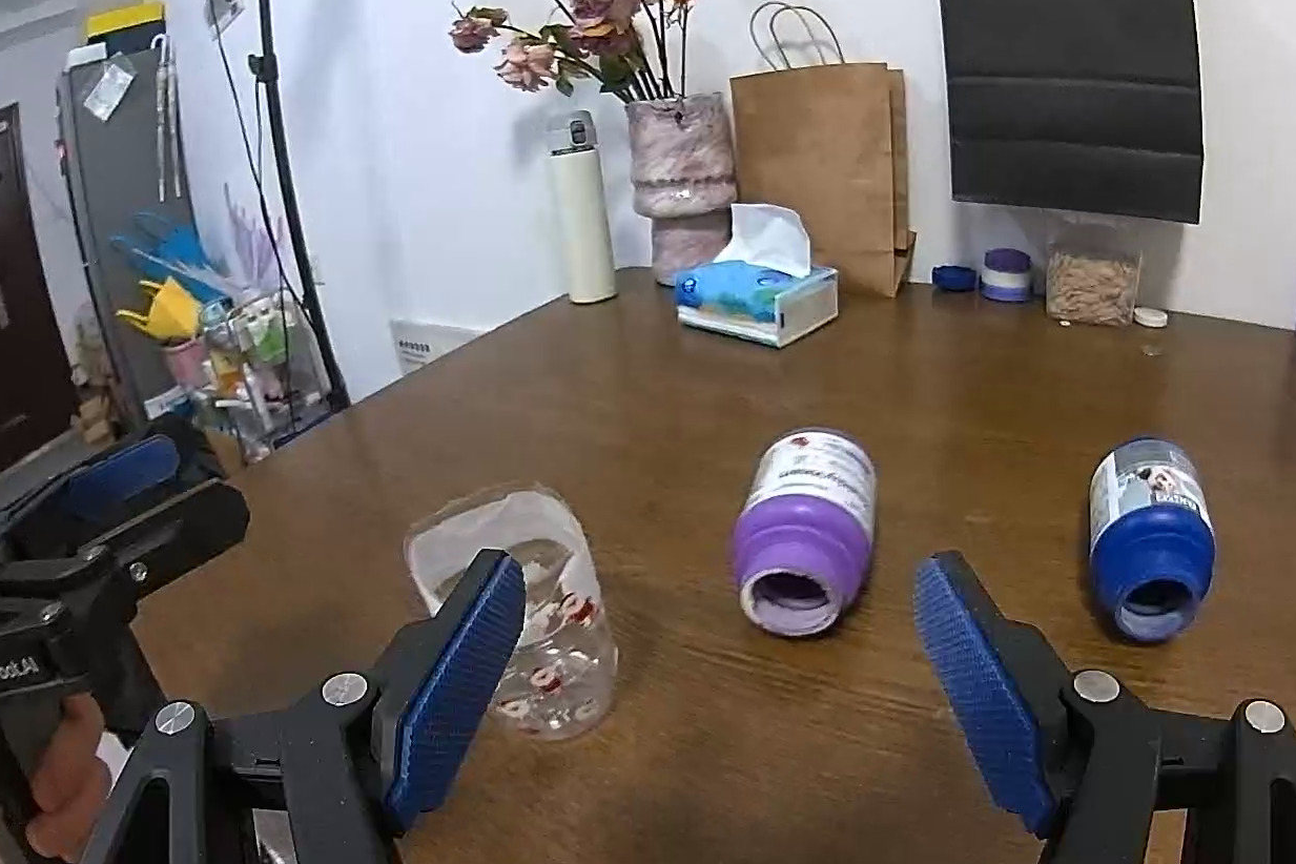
Prompt: I'd like to know the distance between the blue bottle seen at column 1151, row 538 and the purple bottle seen at column 809, row 533. Answer in a sentence.
Response: The blue bottle seen at column 1151, row 538 and the purple bottle seen at column 809, row 533 are 15.2 cm apart.

Prompt: Planning a pinch grasp: is the purple bottle seen at column 809, row 533 narrower than the 3 cm finger gap? (Y/N)
Response: N

Prompt: camera to the purple bottle seen at column 809, row 533 distance pls
Answer in a sentence.
Response: From the viewpoint of this photo, the purple bottle seen at column 809, row 533 is 26.4 cm away.

Prompt: Need depth of the blue bottle seen at column 1151, row 538 from the camera. Answer in a sentence.
Response: Seen from the camera, the blue bottle seen at column 1151, row 538 lies at a depth of 22.7 cm.

